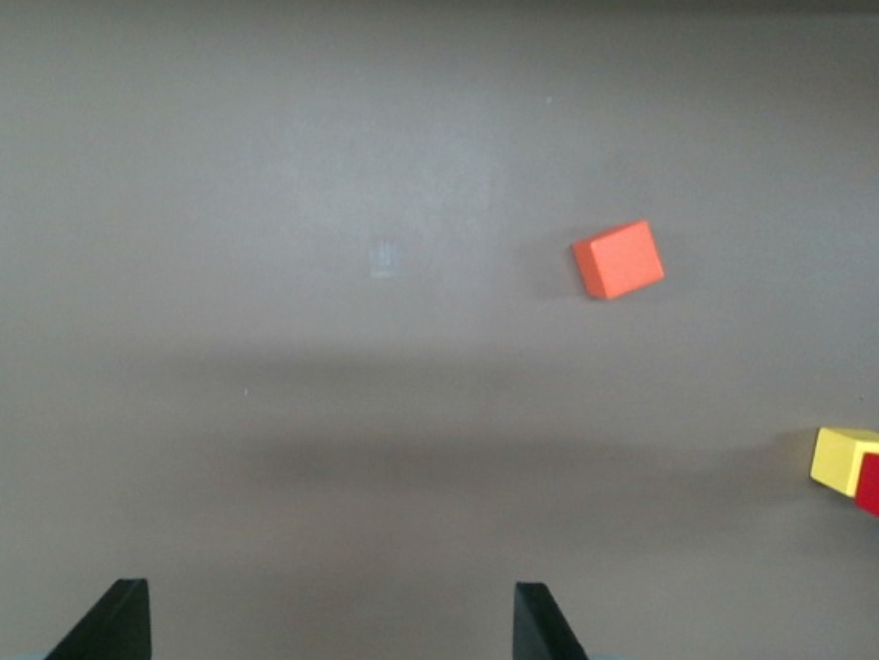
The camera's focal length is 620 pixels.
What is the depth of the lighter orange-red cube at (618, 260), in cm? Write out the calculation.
Real size ≈ 5.3 cm
Edge pixels: (607, 230), (630, 291)
Apparent size = √((630 - 607)² + (291 - 230)²) = 65 px
Distance from the camera = focal length · real size / apparent size = 620 · 5.3 / 65 = 50.6 cm
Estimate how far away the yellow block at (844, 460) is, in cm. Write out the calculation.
Real size ≈ 5.7 cm
Edge pixels: (839, 491), (850, 428)
Apparent size = √((850 - 839)² + (491 - 428)²) = 64 px
Distance from the camera = focal length · real size / apparent size = 620 · 5.7 / 64 = 55.2 cm
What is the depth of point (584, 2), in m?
0.509
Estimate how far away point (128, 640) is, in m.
0.138
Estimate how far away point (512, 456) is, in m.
0.573
